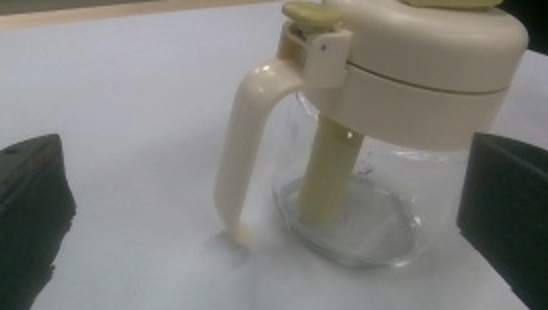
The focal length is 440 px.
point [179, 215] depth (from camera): 21.6 cm
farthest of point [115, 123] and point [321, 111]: Point [115, 123]
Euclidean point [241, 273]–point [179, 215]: 4.4 cm
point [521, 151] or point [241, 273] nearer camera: Point [521, 151]
